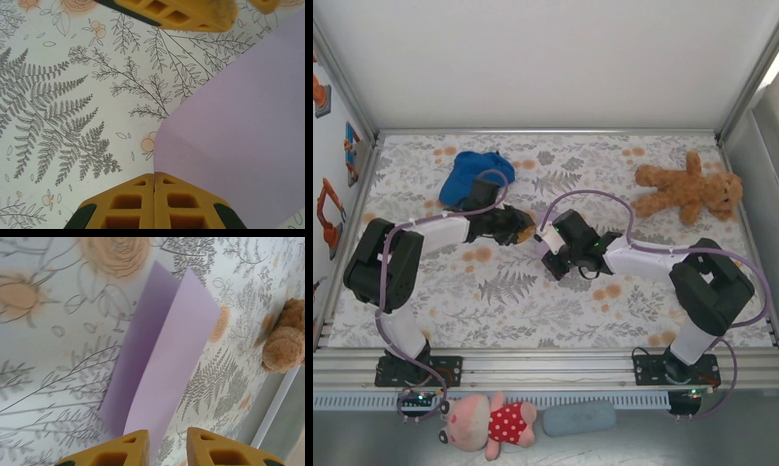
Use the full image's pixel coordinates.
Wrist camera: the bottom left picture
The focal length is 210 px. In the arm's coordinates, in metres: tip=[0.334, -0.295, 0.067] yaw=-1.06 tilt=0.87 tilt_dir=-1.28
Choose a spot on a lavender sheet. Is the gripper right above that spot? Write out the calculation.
Lavender sheet: pixel (166, 357)
Going straight down, the gripper lands at: (98, 385)
Error right in the image ~ 0.060 m
Error up in the image ~ -0.009 m, after correcting for the viewing angle (in raw pixels, the point is above the landing spot)
Image right, in the arm's axes = (cos(yaw), sin(yaw)) = (cos(-1.06), sin(-1.06)) = (0.489, -0.872)
Image up, in the arm's axes = (-sin(yaw), cos(yaw)) = (0.872, 0.489)
Move = error right * image right + error up * image up = 0.060 * (0.489, -0.872) + (-0.009) * (0.872, 0.489) = (0.021, -0.057) m
New position = tip + move = (0.334, -0.295) + (0.021, -0.057) = (0.355, -0.352) m
Distance to move = sqrt(0.021**2 + (-0.057)**2) = 0.061 m
Lined up (within 0.02 m)? 0.061 >= 0.02, so no
